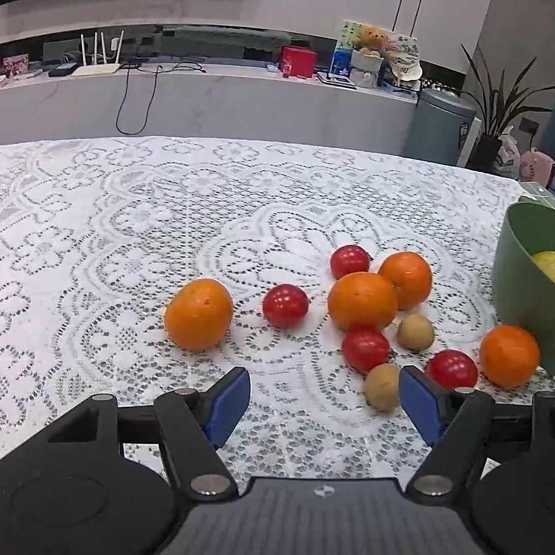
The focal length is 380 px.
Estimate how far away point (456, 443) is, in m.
0.075
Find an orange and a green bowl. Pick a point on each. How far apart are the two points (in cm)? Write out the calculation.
Orange: pixel (198, 314), depth ≈ 20.7 cm
Green bowl: pixel (529, 300), depth ≈ 24.7 cm
Difference across the image ≈ 22.0 cm
Depth difference = 24.7 − 20.7 = 4.0 cm
Total distance = √(difference across the image² + depth difference²) = √(22.0² + 4.0²) = 22.4 cm
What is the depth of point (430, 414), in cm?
11.1
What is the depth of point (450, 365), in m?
0.230
